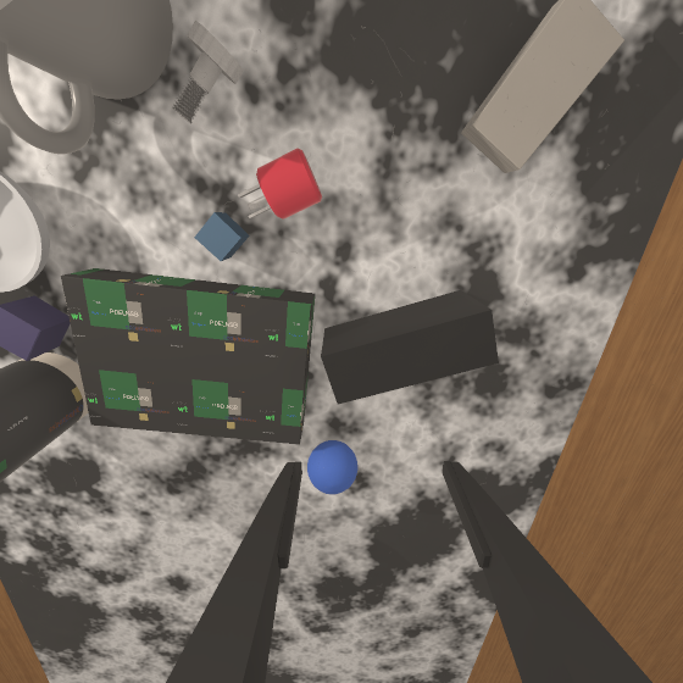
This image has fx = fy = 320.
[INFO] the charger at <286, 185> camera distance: 18.1cm
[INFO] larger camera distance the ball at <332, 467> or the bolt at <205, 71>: the ball
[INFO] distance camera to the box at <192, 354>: 22.2cm
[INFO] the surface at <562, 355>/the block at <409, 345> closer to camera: the block at <409, 345>
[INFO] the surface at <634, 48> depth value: 18.6cm
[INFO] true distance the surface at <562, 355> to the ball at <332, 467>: 20.5cm
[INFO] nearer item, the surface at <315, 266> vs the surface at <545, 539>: the surface at <315, 266>
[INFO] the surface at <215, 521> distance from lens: 32.5cm
